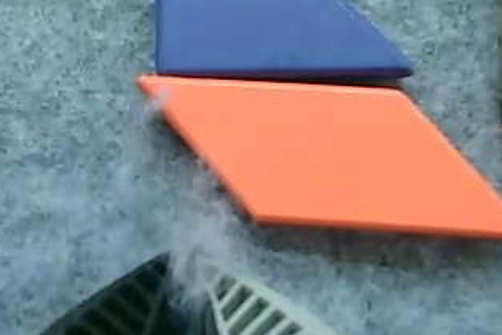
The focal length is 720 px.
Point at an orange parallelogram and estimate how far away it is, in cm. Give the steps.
Position in the image: (335, 160)
Edge pixels: (329, 227), (339, 86)
Size in the image = √((339 - 329)² + (227 - 86)²) = 141 px
Real size ≈ 2.5 cm
Depth = focal length · real size / size in the image = 720 · 2.5 / 141 = 12.8 cm
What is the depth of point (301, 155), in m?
0.126
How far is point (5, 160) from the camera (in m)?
0.138
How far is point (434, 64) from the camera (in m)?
0.136
